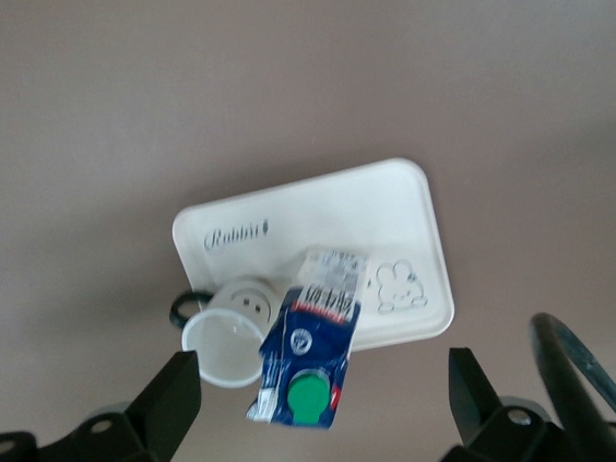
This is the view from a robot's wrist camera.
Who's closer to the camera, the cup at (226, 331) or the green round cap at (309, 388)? I'd say the green round cap.
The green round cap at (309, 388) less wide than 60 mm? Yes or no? Yes
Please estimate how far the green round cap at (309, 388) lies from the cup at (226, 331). The distance is about 8.3 in.
